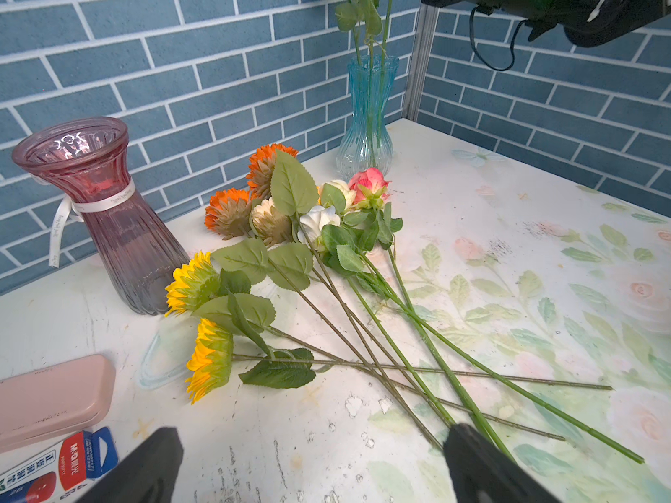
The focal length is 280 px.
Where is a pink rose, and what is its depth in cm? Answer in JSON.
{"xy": [370, 180], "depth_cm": 48.2}
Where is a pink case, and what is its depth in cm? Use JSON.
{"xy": [37, 405], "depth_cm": 29.5}
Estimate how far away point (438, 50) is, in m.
0.680
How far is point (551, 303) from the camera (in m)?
0.379
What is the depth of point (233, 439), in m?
0.292
